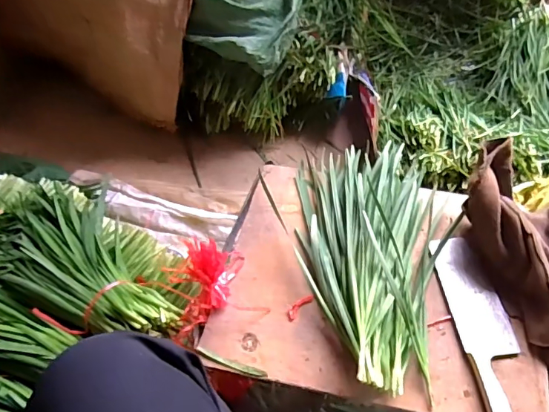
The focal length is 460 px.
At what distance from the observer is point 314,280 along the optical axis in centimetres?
63.7

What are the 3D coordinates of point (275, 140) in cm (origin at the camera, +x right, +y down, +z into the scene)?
(0.4, -16.2, 114.8)

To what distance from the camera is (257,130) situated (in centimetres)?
113.0

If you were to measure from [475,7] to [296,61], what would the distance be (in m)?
0.64

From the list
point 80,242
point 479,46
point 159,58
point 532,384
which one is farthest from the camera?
point 479,46

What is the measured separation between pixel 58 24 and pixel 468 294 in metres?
1.08

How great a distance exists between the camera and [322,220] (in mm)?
708

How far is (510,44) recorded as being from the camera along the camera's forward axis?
1.18 metres

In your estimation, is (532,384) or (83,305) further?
(83,305)

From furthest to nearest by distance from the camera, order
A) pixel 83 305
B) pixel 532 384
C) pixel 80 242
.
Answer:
pixel 80 242, pixel 83 305, pixel 532 384

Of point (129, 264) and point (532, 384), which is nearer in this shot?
point (532, 384)

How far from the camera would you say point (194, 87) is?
1.09m

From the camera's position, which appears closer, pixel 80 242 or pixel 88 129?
pixel 80 242

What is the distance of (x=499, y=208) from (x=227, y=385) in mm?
486

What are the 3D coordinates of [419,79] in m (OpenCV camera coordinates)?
(0.388, -0.337, 1.212)

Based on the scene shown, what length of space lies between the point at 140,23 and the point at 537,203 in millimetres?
848

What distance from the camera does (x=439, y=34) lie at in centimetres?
132.2

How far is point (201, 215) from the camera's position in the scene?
1.02m

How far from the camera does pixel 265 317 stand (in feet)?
2.08

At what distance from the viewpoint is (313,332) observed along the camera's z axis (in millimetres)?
616

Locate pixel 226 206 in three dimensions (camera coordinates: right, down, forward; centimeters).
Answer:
(-10.8, 0.0, 105.3)

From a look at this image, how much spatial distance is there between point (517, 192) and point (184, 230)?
0.67 meters

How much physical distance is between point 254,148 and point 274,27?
0.29 m
